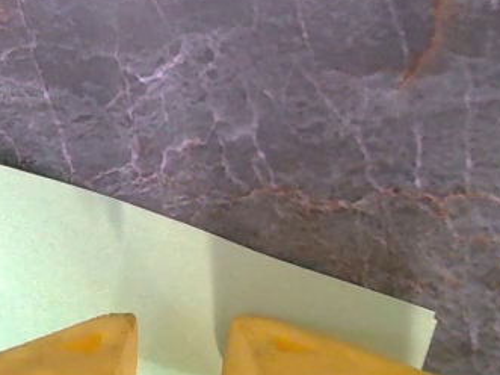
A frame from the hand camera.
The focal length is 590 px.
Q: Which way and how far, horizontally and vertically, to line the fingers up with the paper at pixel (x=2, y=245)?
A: 3.4 centimeters left and 0.5 centimeters up to line up with the paper at pixel (x=2, y=245).
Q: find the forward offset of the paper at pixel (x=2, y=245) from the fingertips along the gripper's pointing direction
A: 1.8 centimeters more.
